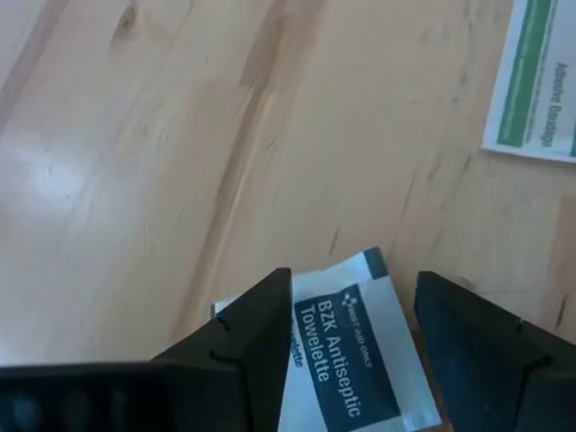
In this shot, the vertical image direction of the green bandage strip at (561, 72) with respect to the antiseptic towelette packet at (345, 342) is up.
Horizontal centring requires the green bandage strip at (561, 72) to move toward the left.
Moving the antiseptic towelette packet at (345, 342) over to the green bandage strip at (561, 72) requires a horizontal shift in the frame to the right.
